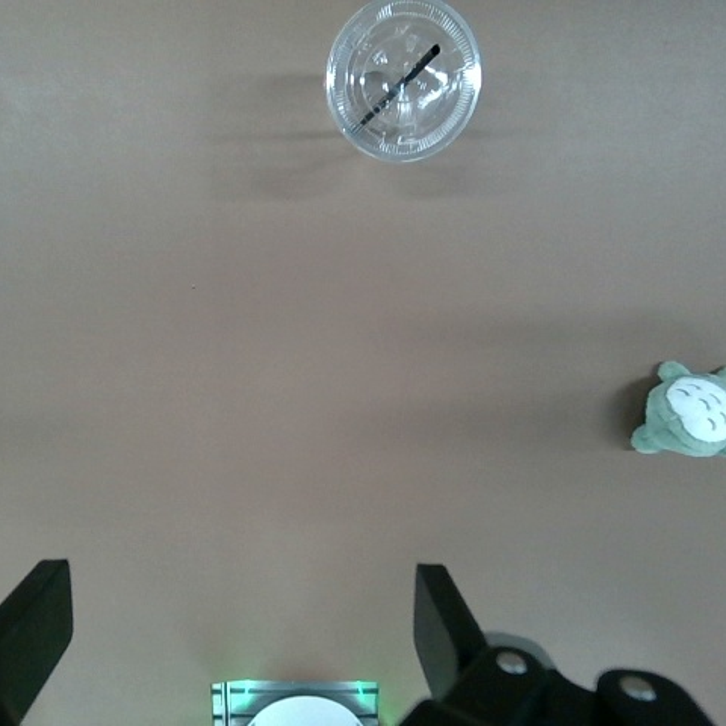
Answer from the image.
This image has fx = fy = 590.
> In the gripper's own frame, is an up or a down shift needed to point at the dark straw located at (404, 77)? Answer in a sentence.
Move up.
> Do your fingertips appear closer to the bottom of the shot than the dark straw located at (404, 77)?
Yes.
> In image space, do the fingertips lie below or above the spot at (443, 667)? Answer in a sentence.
The fingertips appear above the spot at (443, 667) in the camera image.
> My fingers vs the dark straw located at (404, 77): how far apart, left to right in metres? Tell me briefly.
Probably 0.10 m right.
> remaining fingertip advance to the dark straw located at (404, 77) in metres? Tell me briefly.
Approximately 0.27 m.
